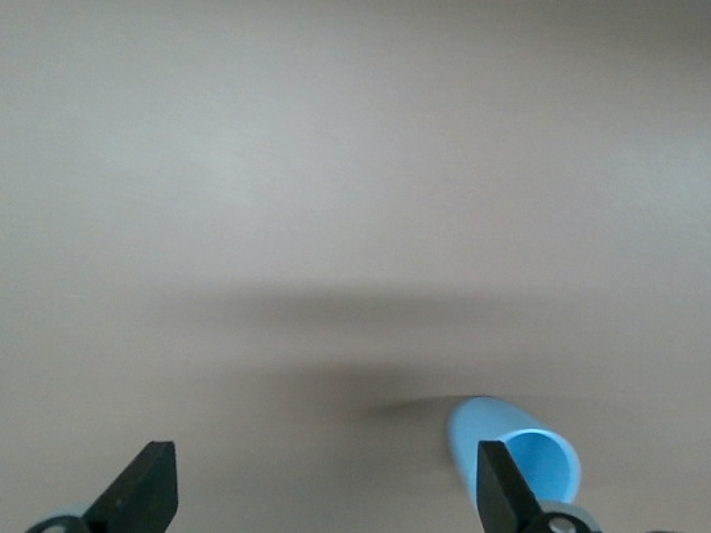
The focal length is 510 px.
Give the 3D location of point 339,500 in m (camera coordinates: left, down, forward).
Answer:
(0.014, 0.209, 0.457)

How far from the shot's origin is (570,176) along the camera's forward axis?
445 millimetres

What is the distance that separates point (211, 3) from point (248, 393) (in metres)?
0.320

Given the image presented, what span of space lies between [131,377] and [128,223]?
129 mm

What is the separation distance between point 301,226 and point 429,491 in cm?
26.5

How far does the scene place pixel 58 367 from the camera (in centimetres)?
42.1

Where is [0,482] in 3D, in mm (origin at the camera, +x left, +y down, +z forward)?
(293, 178, 425)

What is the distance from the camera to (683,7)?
436 millimetres

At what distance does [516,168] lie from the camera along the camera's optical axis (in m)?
0.440

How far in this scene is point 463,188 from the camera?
43.9 centimetres

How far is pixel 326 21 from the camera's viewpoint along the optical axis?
1.344ft

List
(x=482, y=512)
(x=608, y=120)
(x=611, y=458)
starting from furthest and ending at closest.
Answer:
1. (x=611, y=458)
2. (x=608, y=120)
3. (x=482, y=512)

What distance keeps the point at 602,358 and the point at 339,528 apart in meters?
0.284

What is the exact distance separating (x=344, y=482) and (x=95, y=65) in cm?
40.4

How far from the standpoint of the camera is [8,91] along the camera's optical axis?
1.291ft

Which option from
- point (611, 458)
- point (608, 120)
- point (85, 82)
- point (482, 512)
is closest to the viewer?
point (482, 512)

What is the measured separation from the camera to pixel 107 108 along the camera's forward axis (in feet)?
1.320

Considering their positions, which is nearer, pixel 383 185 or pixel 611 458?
pixel 383 185

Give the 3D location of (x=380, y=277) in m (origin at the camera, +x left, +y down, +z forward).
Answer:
(-0.022, 0.010, 0.441)

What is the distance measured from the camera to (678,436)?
48.4cm

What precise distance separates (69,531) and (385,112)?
377 mm

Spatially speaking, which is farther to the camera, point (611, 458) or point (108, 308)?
point (611, 458)
